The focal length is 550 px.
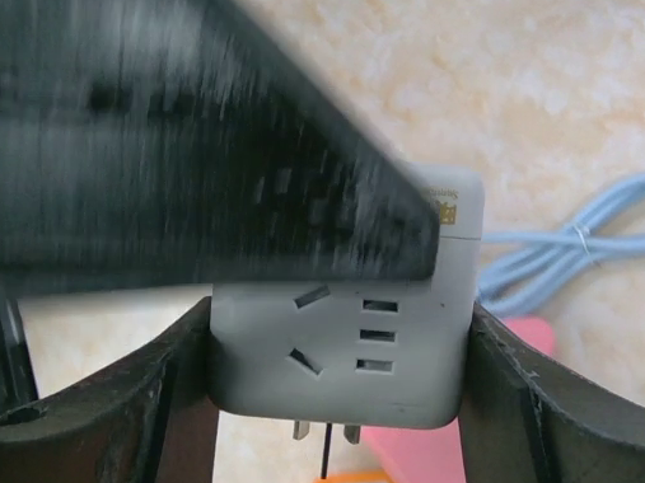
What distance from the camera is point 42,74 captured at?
6.5 cm

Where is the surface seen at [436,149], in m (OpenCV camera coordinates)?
(0.090, -0.072, 0.425)

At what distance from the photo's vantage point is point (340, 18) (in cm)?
49.5

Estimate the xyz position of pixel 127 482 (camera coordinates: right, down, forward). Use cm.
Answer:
(-2.8, 3.5, 8.2)

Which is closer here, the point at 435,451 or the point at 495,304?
the point at 435,451

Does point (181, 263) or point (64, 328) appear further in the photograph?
point (64, 328)

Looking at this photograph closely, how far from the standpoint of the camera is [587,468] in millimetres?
65

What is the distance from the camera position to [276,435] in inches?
14.51

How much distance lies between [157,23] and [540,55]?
44.2 cm

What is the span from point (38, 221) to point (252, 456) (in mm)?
332

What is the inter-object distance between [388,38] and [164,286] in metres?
0.45

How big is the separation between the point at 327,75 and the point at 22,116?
0.43 m

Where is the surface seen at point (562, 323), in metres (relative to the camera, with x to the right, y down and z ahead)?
(0.161, 0.055, 0.357)

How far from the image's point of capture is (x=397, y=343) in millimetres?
113

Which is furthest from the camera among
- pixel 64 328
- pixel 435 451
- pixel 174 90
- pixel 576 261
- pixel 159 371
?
pixel 64 328

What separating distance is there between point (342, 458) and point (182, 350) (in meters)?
0.28

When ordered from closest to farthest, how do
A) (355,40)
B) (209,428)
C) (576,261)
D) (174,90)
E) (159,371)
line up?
(174,90) → (159,371) → (209,428) → (576,261) → (355,40)

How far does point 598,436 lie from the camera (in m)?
0.06

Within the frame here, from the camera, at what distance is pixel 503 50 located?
0.45 meters

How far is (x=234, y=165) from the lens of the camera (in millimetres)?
70

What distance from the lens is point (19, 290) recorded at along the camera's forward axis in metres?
0.07

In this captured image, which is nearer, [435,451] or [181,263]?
[181,263]

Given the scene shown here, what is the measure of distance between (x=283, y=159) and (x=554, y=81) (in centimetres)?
42.0
